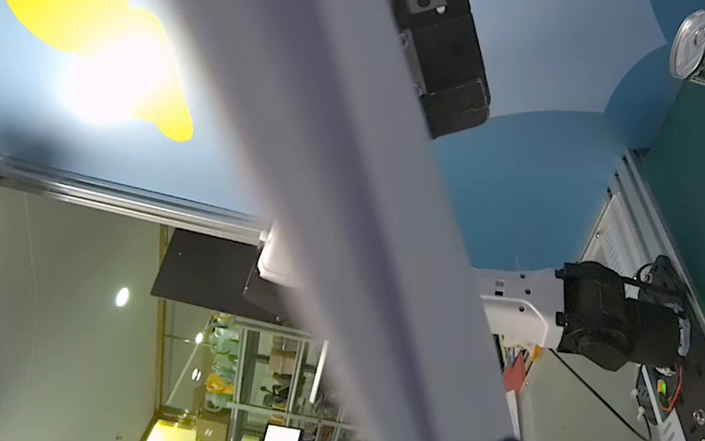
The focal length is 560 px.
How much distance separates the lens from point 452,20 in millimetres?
235

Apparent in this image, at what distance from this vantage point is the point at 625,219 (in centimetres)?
76.8

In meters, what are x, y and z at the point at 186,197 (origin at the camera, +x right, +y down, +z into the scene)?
(-0.258, -0.044, 1.016)

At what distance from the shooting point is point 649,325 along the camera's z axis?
558 mm

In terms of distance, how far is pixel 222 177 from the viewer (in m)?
0.978

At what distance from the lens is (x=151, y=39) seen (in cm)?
85.9

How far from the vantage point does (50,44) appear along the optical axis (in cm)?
89.4

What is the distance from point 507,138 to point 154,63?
20.73 inches

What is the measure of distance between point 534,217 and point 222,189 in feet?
1.693

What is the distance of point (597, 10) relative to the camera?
69.8cm

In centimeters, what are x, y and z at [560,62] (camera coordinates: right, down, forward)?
(30.0, -21.3, 75.0)

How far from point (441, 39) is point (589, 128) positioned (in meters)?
0.653

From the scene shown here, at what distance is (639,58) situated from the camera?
0.720 m

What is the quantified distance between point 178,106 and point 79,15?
0.165 metres

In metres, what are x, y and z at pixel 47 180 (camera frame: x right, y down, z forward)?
(-0.457, -0.068, 1.009)

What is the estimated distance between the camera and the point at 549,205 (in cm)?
89.6
